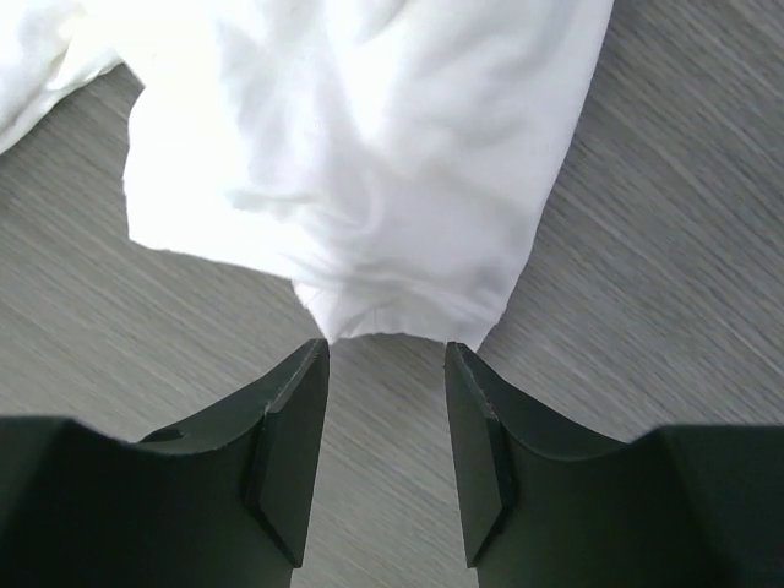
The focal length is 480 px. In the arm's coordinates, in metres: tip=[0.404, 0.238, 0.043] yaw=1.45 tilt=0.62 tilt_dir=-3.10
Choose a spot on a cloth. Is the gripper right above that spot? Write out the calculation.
Cloth: pixel (55, 49)
Spot straight below the gripper: (391, 333)
Offset right in the picture ≈ -0.099 m
Offset up in the picture ≈ 0.089 m
Picture right, in the arm's axes = (cos(yaw), sin(yaw)) = (cos(1.45), sin(1.45)) = (0.121, 0.993)
Picture up, in the arm's axes = (-sin(yaw), cos(yaw)) = (-0.993, 0.121)
Move = offset right · picture right + offset up · picture up = -0.099 · (0.121, 0.993) + 0.089 · (-0.993, 0.121) = (-0.100, -0.088) m
Target = tip + move = (0.404, 0.238) + (-0.100, -0.088) = (0.304, 0.150) m
Distance to move = √((-0.100)² + (-0.088)²) = 0.133 m
Lined up (within 0.02 m)? 0.133 ≥ 0.02, so no
